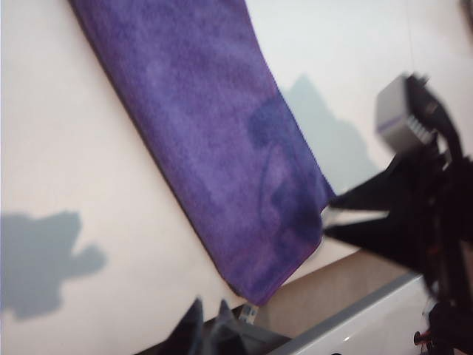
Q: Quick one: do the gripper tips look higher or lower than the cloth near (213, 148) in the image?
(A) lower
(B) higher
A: A
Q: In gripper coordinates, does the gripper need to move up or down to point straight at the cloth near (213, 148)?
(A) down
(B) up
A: A
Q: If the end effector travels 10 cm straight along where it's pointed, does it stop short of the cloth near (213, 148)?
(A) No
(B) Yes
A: B
